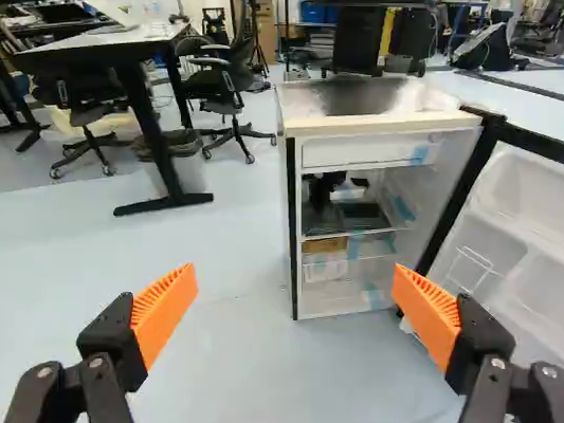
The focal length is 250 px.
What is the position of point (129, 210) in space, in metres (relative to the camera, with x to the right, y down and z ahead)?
(-0.818, 0.002, 1.406)

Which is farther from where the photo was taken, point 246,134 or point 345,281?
point 246,134

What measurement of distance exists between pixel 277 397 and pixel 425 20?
4.844 metres

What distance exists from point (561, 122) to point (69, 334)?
14.501 feet

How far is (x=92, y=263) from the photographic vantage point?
3.758 feet

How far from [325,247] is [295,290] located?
172 millimetres

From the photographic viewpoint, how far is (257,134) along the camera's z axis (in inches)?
77.53

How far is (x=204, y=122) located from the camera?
98.84 inches

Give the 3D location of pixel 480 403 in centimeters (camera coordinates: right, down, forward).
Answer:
(7.1, 6.9, 8.3)

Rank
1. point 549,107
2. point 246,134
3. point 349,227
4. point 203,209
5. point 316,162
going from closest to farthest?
point 316,162
point 349,227
point 203,209
point 246,134
point 549,107

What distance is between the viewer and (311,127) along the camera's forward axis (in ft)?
1.628

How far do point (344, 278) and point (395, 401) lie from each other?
1.351ft

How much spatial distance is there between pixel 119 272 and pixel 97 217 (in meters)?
0.471

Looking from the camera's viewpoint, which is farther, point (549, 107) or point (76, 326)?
point (549, 107)

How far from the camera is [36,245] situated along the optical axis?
4.072 ft

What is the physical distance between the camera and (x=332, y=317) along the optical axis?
0.928 metres

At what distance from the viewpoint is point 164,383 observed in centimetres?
78.0

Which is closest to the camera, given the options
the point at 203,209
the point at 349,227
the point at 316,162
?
the point at 316,162

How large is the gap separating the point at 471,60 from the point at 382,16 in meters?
2.221

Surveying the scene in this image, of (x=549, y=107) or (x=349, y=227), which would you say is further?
(x=549, y=107)

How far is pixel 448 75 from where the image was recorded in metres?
4.095

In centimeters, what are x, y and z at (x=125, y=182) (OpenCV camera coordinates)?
(-99.1, -18.0, 165.8)

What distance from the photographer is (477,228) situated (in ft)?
1.784
